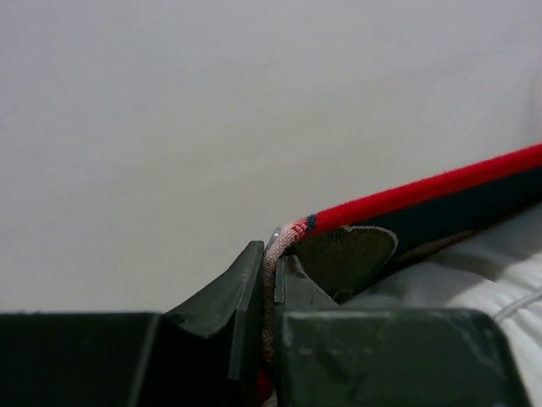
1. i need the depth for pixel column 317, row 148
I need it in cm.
70.9 centimetres.
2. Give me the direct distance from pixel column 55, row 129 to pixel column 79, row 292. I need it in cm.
30.0 centimetres.
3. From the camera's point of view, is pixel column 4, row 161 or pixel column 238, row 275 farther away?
Pixel column 4, row 161.
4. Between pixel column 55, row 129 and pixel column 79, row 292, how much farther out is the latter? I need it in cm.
10.7 centimetres.
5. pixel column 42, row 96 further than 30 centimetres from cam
Yep.
